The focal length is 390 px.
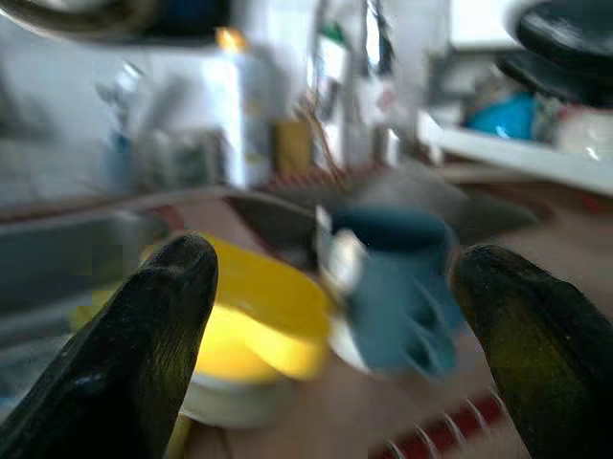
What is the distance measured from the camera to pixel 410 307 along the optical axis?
225mm

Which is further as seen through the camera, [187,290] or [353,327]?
[353,327]

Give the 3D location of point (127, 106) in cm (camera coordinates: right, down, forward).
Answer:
(-24.7, -16.5, 52.7)

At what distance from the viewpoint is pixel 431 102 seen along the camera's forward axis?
0.783 metres

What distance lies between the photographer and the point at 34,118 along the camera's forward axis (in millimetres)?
544

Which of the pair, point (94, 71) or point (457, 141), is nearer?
point (94, 71)

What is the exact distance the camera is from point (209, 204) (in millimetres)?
587

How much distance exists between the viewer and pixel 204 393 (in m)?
0.206

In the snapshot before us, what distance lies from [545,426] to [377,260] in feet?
0.509

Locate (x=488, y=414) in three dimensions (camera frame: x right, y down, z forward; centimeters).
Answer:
(11.3, 11.8, 23.9)

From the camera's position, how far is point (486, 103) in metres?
0.762

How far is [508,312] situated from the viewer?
7.9 centimetres

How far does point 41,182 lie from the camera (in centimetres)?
57.7

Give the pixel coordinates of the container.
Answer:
[258, 311]

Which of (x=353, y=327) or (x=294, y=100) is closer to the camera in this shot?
(x=353, y=327)

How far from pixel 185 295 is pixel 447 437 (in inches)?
8.40

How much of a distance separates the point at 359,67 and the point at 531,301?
2.197 feet

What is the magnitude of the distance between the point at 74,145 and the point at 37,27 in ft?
0.518
